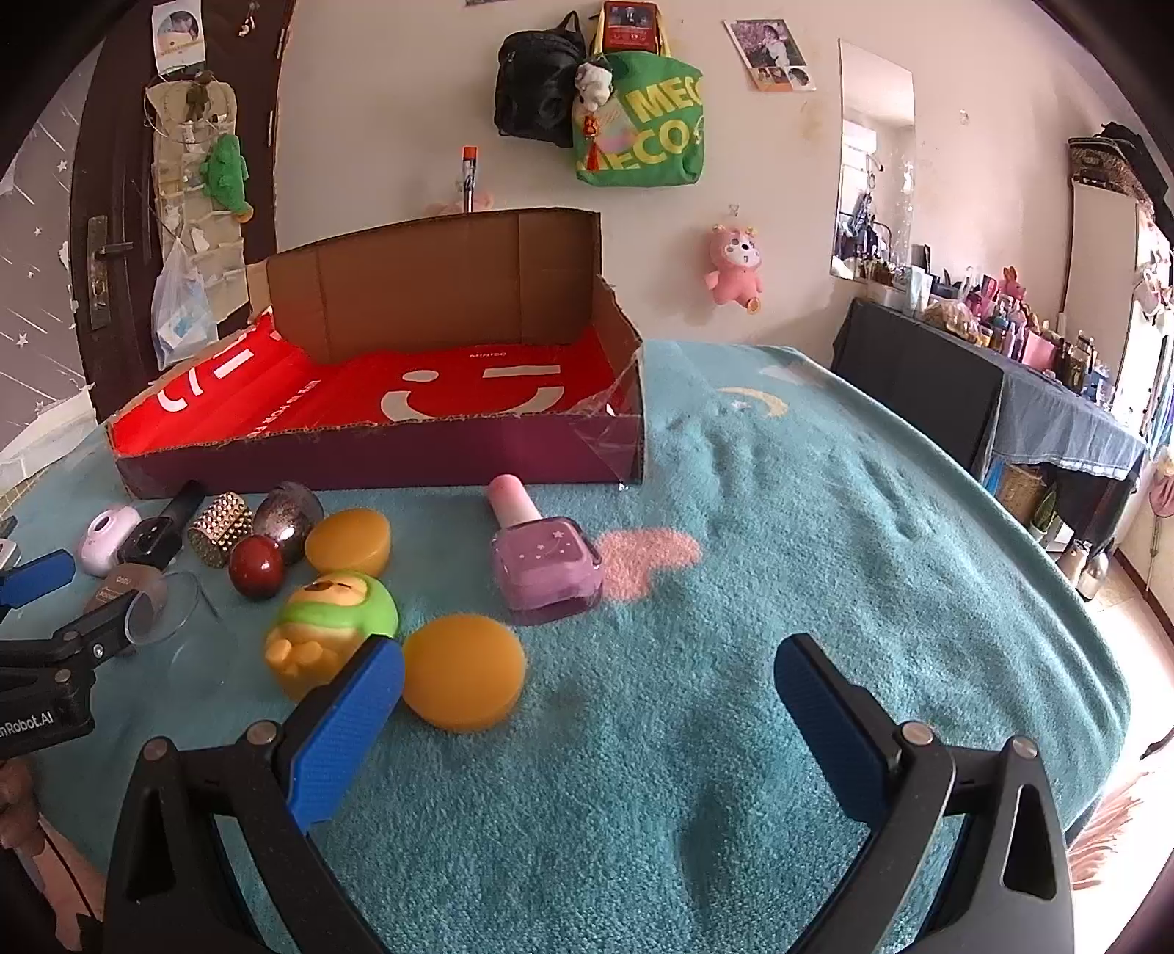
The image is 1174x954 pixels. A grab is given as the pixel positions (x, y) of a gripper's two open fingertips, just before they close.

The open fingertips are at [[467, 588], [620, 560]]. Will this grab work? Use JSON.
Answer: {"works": true}

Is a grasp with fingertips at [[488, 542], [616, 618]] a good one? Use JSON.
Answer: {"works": true}

